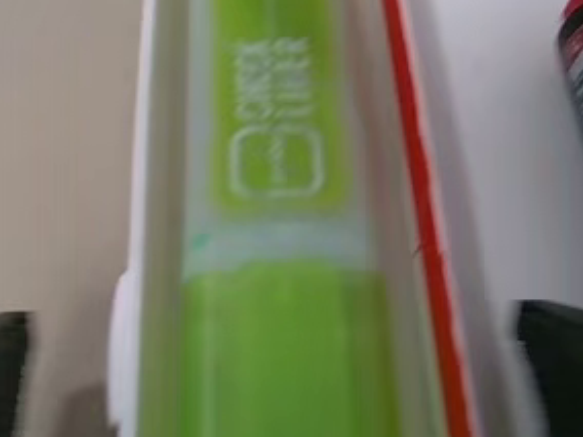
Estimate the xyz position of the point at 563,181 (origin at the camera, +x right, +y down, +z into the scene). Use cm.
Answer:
(4.2, -0.6, 13.1)

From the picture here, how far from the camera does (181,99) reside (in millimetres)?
130

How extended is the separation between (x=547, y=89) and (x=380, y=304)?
58mm

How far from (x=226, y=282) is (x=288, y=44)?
0.040 m

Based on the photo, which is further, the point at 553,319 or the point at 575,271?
the point at 575,271

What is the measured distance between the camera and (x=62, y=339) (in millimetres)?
115

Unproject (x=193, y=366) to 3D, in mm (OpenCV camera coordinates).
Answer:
(-12, 18, 97)

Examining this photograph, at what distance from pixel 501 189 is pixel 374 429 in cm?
5.2

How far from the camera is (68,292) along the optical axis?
12.0 cm

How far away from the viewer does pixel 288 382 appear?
0.095 m

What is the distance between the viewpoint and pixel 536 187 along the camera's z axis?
13.0cm

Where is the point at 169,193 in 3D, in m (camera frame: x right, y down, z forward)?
(-0.018, -0.004, 0.120)

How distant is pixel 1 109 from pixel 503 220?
86mm

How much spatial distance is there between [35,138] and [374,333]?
0.232 ft

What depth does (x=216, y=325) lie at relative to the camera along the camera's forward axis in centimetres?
9.9

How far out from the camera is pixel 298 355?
97 millimetres

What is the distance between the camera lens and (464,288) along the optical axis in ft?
0.396

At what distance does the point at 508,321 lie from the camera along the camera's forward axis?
118 millimetres

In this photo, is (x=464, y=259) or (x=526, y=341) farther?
(x=464, y=259)

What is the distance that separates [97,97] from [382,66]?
0.049 meters
